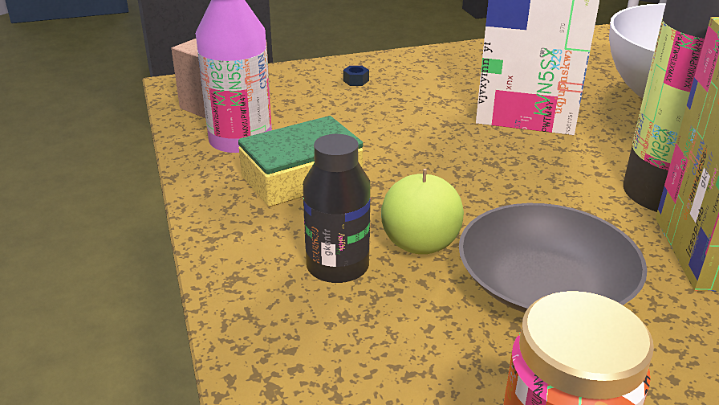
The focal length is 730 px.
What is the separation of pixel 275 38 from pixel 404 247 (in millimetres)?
2379

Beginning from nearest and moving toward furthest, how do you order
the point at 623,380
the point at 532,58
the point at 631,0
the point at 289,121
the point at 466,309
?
1. the point at 623,380
2. the point at 466,309
3. the point at 532,58
4. the point at 289,121
5. the point at 631,0

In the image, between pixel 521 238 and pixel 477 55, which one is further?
pixel 477 55

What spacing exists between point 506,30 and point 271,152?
25.2 centimetres

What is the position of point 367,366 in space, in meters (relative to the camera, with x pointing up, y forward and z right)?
(-0.103, 0.460, 0.005)

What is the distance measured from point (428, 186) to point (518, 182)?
147mm

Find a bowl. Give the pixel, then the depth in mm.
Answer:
(550,255), 551 mm

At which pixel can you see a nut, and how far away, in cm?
(355,75), 81.0 cm

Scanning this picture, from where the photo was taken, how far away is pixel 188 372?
1359 millimetres

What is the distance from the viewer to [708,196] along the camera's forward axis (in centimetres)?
50.2

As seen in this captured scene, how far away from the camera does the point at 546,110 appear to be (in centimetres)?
71.3

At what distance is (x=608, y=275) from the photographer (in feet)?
1.72

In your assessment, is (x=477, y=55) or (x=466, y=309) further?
(x=477, y=55)

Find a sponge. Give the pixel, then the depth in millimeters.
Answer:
[285,157], 604 millimeters

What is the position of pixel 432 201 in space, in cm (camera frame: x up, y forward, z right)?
(0.1, 52.4, 5.3)

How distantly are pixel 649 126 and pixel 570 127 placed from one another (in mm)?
133

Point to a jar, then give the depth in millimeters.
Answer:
[579,353], 311 millimeters

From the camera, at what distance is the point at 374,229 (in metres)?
0.58

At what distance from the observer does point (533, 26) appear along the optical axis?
0.67 m

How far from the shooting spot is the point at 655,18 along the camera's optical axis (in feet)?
2.71

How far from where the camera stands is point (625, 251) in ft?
1.73
